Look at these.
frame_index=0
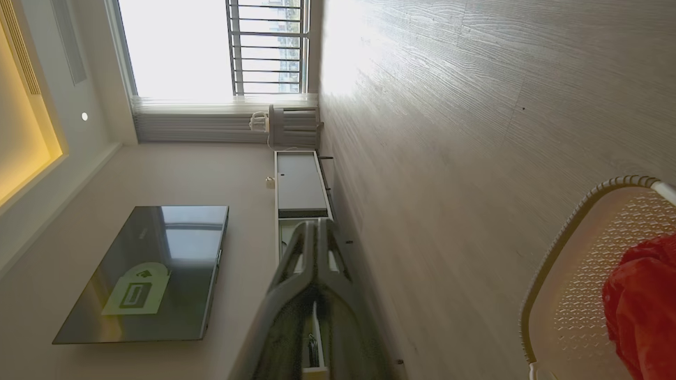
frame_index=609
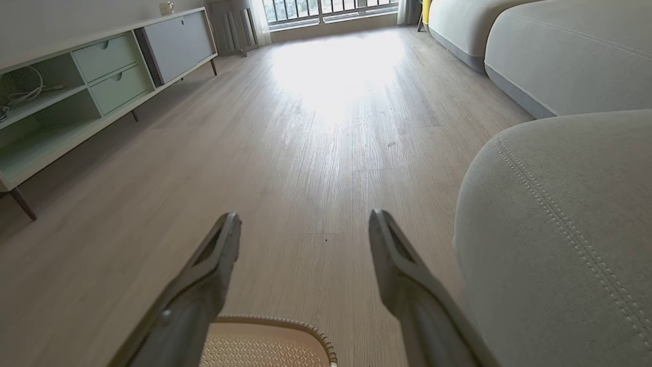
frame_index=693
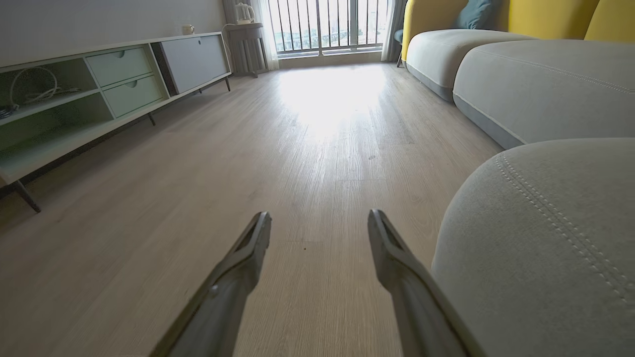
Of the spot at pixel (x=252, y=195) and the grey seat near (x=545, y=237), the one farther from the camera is the spot at pixel (x=252, y=195).
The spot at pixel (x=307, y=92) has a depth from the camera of 2.07 m.
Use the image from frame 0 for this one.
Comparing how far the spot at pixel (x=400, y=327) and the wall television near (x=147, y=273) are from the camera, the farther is the wall television near (x=147, y=273).
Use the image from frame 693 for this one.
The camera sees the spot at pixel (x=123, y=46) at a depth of 1.24 m.
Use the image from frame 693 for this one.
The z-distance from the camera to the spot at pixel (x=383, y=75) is 2.38 m.
